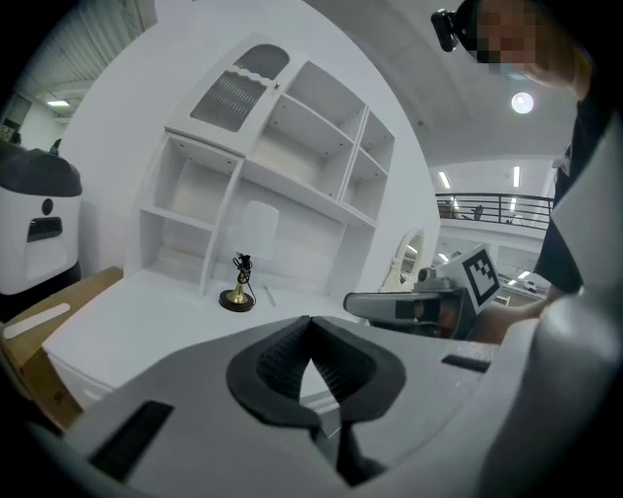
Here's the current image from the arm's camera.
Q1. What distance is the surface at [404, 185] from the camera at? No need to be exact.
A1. 124 centimetres

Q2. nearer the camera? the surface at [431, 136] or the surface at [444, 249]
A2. The surface at [431, 136]

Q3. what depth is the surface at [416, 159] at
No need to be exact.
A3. 133 centimetres

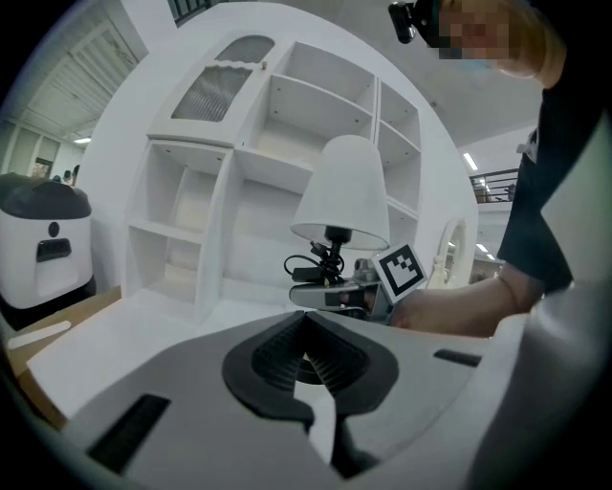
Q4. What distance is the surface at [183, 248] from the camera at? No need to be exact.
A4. 50 centimetres

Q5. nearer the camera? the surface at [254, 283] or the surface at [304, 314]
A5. The surface at [304, 314]

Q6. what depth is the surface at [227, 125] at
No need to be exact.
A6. 28 centimetres

